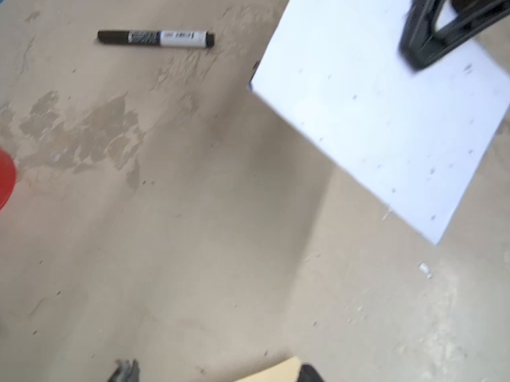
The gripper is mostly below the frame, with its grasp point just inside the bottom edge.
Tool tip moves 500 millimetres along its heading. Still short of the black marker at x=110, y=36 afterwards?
Nope

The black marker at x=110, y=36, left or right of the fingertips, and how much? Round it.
12 centimetres left

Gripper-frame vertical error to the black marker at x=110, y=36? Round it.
6 centimetres up

